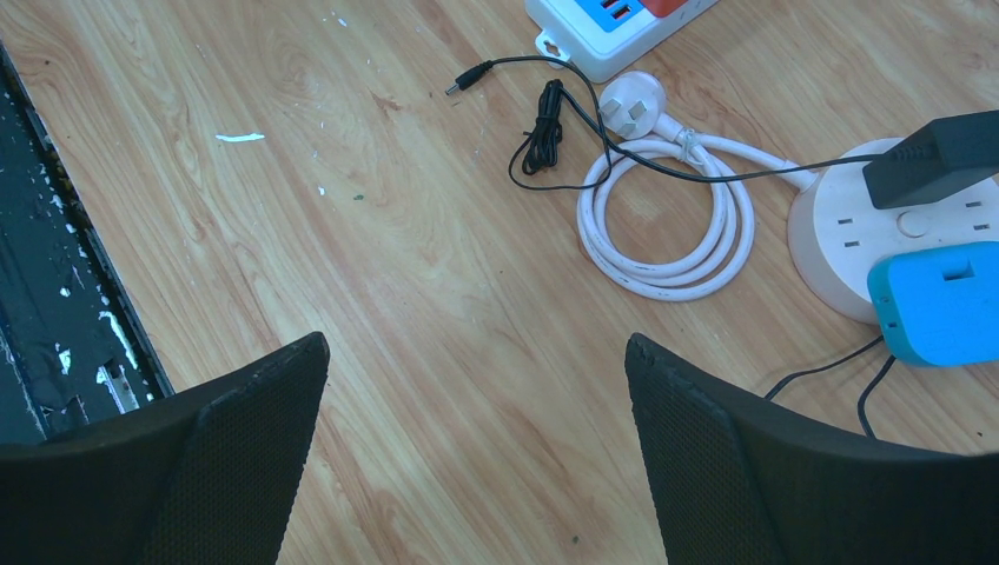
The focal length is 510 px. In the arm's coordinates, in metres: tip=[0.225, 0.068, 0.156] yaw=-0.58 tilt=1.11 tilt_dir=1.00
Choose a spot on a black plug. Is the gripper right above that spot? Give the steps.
Black plug: at (945, 158)
Spot straight below the gripper: (491, 376)
Error right in the picture ≈ 0.204 m
Error up in the picture ≈ 0.088 m
Picture right, in the arm's axes = (cos(yaw), sin(yaw)) = (cos(-0.58), sin(-0.58)) = (0.836, -0.548)
Picture up, in the arm's axes = (-sin(yaw), cos(yaw)) = (0.548, 0.836)
Move = error right · picture right + error up · picture up = 0.204 · (0.836, -0.548) + 0.088 · (0.548, 0.836) = (0.219, -0.038) m
New position = tip + move = (0.225, 0.068) + (0.219, -0.038) = (0.444, 0.030) m
Length of the move = √(0.219² + (-0.038)²) = 0.222 m
Lined up (within 0.02 m)? 0.222 ≥ 0.02, so no
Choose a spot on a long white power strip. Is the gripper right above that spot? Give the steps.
Long white power strip: at (597, 34)
Spot straight below the gripper: (491, 376)
Error right in the picture ≈ 0.065 m
Error up in the picture ≈ 0.198 m
Picture right, in the arm's axes = (cos(yaw), sin(yaw)) = (cos(-0.58), sin(-0.58)) = (0.836, -0.548)
Picture up, in the arm's axes = (-sin(yaw), cos(yaw)) = (0.548, 0.836)
Move = error right · picture right + error up · picture up = 0.065 · (0.836, -0.548) + 0.198 · (0.548, 0.836) = (0.163, 0.130) m
New position = tip + move = (0.225, 0.068) + (0.163, 0.130) = (0.388, 0.198) m
Length of the move = √(0.163² + 0.130²) = 0.208 m
Lined up (within 0.02 m)? 0.208 ≥ 0.02, so no
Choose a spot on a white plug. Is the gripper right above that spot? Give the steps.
White plug: at (633, 99)
Spot straight below the gripper: (491, 376)
Error right in the picture ≈ 0.083 m
Error up in the picture ≈ 0.154 m
Picture right, in the arm's axes = (cos(yaw), sin(yaw)) = (cos(-0.58), sin(-0.58)) = (0.836, -0.548)
Picture up, in the arm's axes = (-sin(yaw), cos(yaw)) = (0.548, 0.836)
Move = error right · picture right + error up · picture up = 0.083 · (0.836, -0.548) + 0.154 · (0.548, 0.836) = (0.154, 0.083) m
New position = tip + move = (0.225, 0.068) + (0.154, 0.083) = (0.379, 0.151) m
Length of the move = √(0.154² + 0.083²) = 0.175 m
Lined up (within 0.02 m)? 0.175 ≥ 0.02, so no
